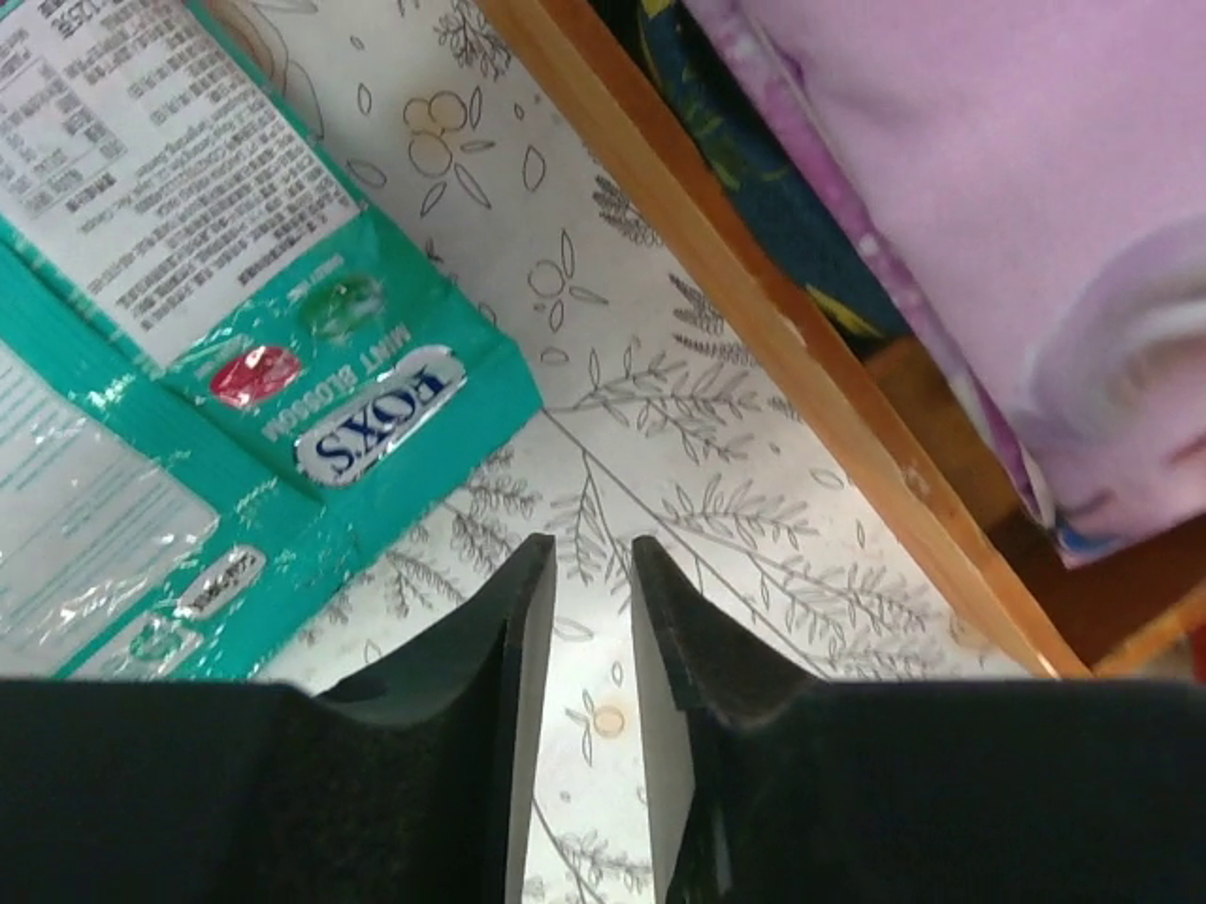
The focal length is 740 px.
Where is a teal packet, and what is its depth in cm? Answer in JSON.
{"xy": [178, 206], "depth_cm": 13.6}
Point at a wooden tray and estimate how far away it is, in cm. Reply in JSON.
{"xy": [886, 415], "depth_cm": 13.1}
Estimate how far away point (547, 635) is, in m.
0.132
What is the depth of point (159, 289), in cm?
13.8
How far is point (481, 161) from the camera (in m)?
0.161
